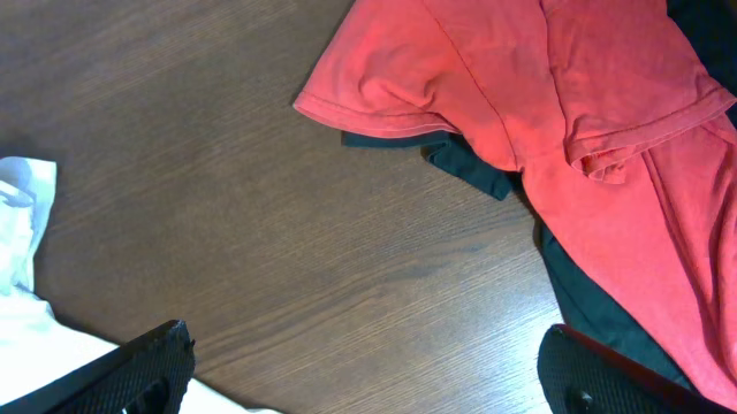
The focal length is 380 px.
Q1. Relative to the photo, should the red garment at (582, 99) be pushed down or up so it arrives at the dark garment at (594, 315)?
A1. down

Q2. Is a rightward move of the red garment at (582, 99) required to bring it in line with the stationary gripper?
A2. nope

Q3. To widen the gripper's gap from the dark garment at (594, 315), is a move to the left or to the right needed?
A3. left

